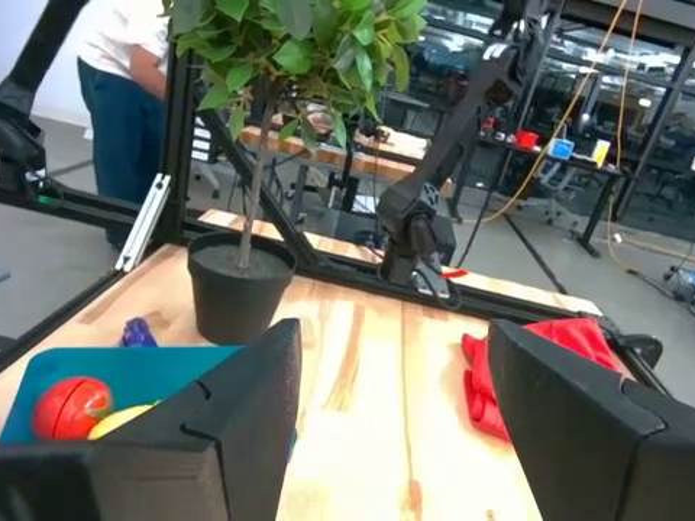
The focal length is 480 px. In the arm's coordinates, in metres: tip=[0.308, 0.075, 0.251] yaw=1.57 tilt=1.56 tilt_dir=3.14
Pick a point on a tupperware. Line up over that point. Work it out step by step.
Tupperware: pixel (47, 377)
Spot straight below the gripper: below the image
Gap right in the image ≈ -0.211 m
Gap up in the image ≈ 0.206 m
Image right, in the arm's axes = (cos(yaw), sin(yaw)) = (cos(1.57), sin(1.57)) = (0.001, 1.000)
Image up, in the arm's axes = (-sin(yaw), cos(yaw)) = (-1.000, 0.001)
Move = gap right × image right + gap up × image up = -0.211 × (0.001, 1.000) + 0.206 × (-1.000, 0.001) = (-0.206, -0.211) m
Goal = tip + move = (0.308, 0.075) + (-0.206, -0.211) = (0.102, -0.136) m
Distance to move = √((-0.206)² + (-0.211)²) = 0.295 m
Lined up to begin with (within 0.02 m)? 0.295 ≥ 0.02, so no
